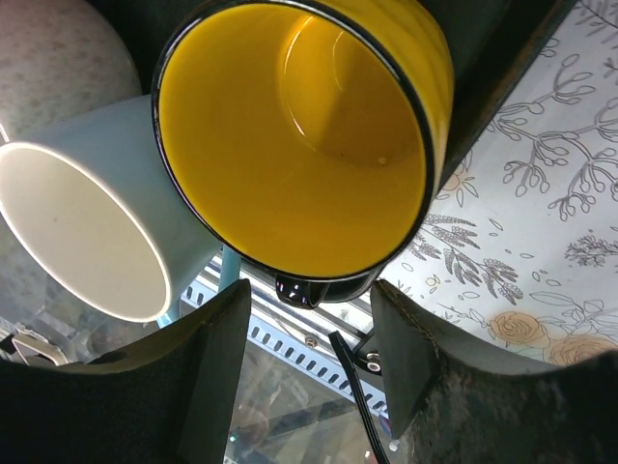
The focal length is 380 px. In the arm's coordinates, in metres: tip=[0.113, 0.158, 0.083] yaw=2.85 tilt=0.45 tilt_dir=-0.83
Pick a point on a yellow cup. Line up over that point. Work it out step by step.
Yellow cup: pixel (299, 135)
Going straight down, the gripper lands at: (366, 191)
Error right in the picture ~ -0.032 m
Error up in the picture ~ 0.033 m
Picture right, in the arm's axes = (cos(yaw), sin(yaw)) = (cos(2.85), sin(2.85)) = (-0.958, 0.287)
Picture up, in the arm's axes = (-sin(yaw), cos(yaw)) = (-0.287, -0.958)
Move = error right * picture right + error up * picture up = -0.032 * (-0.958, 0.287) + 0.033 * (-0.287, -0.958) = (0.021, -0.041) m
New position = tip + move = (0.113, 0.158) + (0.021, -0.041) = (0.134, 0.117) m
Distance to move = sqrt(0.021**2 + (-0.041)**2) = 0.046 m
Lined up already (within 0.02 m)? 0.046 >= 0.02, so no
